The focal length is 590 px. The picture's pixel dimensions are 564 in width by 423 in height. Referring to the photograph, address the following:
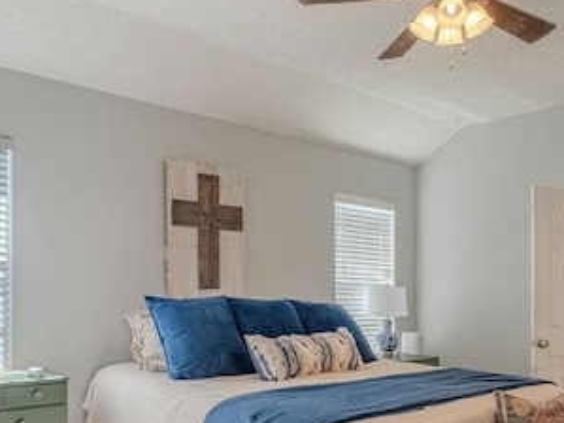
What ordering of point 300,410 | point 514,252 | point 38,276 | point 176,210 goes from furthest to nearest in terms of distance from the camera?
point 514,252 → point 176,210 → point 38,276 → point 300,410

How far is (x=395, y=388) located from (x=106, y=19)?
97.2 inches

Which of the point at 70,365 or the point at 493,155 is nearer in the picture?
the point at 70,365

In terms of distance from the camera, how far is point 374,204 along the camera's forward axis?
5.45m

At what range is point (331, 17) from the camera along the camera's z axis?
3.34m

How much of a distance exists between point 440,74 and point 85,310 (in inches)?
111

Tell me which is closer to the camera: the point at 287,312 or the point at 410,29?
the point at 410,29

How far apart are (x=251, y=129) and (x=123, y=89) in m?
1.09

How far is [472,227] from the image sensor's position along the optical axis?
17.0 ft

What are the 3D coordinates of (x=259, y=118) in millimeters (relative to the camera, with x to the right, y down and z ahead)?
(-168, -680, 4512)

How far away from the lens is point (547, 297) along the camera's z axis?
423cm

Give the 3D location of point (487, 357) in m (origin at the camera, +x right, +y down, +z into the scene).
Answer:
(1.74, 1.25, 4.89)

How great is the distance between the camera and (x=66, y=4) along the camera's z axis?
3.16 meters

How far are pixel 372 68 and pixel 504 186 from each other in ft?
5.67

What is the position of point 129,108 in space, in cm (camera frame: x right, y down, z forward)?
(-100, -66, 395)

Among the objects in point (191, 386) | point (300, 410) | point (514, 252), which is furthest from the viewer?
point (514, 252)

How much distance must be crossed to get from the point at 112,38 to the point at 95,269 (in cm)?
135

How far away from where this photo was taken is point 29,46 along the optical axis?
335cm

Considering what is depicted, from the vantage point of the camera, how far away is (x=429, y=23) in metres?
2.50

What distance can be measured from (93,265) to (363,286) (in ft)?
8.43

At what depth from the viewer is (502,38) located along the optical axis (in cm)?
361

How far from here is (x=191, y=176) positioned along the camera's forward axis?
415 centimetres

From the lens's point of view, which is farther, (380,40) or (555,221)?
(555,221)
